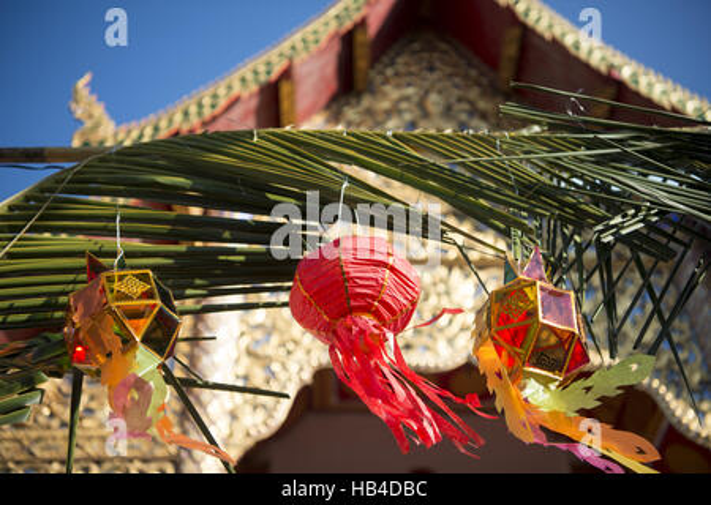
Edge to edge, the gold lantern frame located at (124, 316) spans 0.2 m.
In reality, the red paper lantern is 0.2 m wide.
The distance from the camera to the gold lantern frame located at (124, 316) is 2.0 m.
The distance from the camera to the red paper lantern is 2.1 m.
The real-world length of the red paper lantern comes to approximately 0.5 m.
